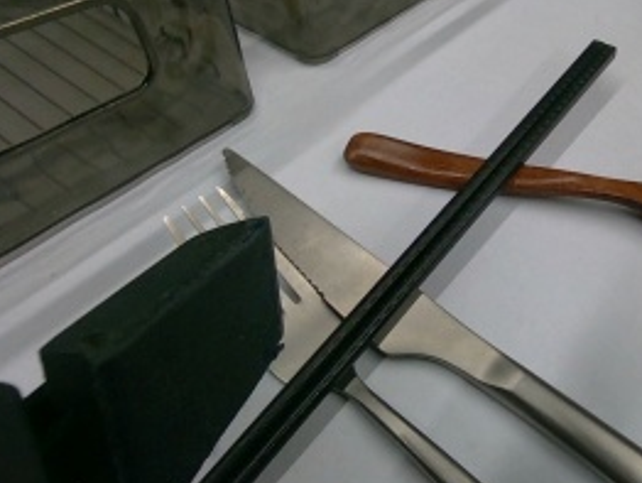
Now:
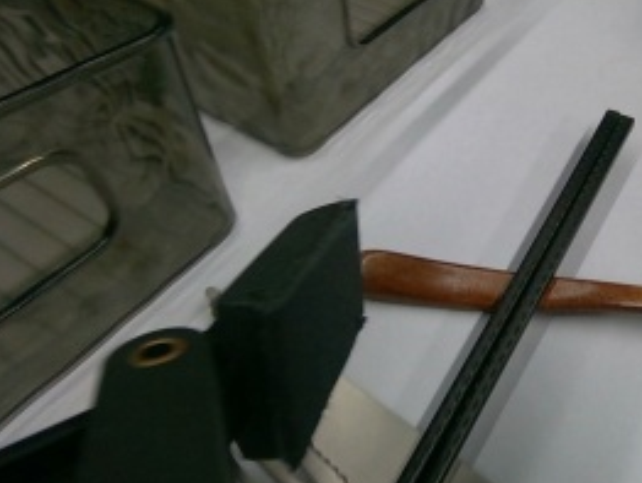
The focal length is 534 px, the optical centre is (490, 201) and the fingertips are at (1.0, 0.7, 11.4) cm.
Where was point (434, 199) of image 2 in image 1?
[428, 104]
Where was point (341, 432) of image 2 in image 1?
[324, 261]
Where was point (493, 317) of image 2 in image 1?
[461, 191]
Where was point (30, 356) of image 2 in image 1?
[75, 184]
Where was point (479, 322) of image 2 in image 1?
[452, 196]
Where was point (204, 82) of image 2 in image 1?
out of view
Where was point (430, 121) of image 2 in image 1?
[433, 45]
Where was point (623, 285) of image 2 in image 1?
[584, 174]
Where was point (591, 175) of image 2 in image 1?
[568, 91]
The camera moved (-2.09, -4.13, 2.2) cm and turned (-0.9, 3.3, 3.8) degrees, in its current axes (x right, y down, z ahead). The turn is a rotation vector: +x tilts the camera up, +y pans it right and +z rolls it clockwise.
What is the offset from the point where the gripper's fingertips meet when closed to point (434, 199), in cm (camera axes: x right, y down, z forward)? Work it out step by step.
In image 1: (428, 104)
Lens distortion: small
Without the rotation = (428, 104) rotated by (0.9, -3.3, -3.8) degrees = (390, 100)
Parallax in y = 100 - 199 = -99 px
Pixels from centre = 100 - 201 = -101 px
Depth = (focal length * move down - pixels from centre * move ahead) / parallax = (534 * (-4.13) - (-101) * 2.2) / (-99) = (-2205.42 - (-222.2)) / (-99) = -1983.22 / (-99) = 20.0 cm
Right of the camera = (x - centre x) * depth / focal length = (434 - 490) * 20.0 / 534 = -2.1 cm
Down from the camera = (y - centre y) * depth / focal length = (199 - 201) * 20.0 / 534 = -0.1 cm
Offset = (right, down, depth) - fingertips = (-2.1, -0.1, 20.0) - (1.0, 0.7, 11.4) = (-3.1, -0.8, 8.6) cm
Would closing now pinch that exact spot? no
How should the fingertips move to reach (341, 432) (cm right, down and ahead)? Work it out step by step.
In image 1: (324, 261)
Lens distortion: small
Without the rotation = (324, 261) rotated by (0.9, -3.3, -3.8) degrees = (294, 266)
Parallax in y = 266 - 432 = -166 px
Pixels from centre = 266 - 201 = 65 px
Depth = (focal length * move down - pixels from centre * move ahead) / parallax = (534 * (-4.13) - 65 * 2.2) / (-166) = (-2205.42 - 143) / (-166) = -2348.42 / (-166) = 14.1 cm
Right of the camera = (x - centre x) * depth / focal length = (341 - 490) * 14.1 / 534 = -3.9 cm
Down from the camera = (y - centre y) * depth / focal length = (432 - 201) * 14.1 / 534 = 6.1 cm
Offset = (right, down, depth) - fingertips = (-3.9, 6.1, 14.1) - (1.0, 0.7, 11.4) = (-4.9, 5.4, 2.7) cm
Would closing now pinch that exact spot? no
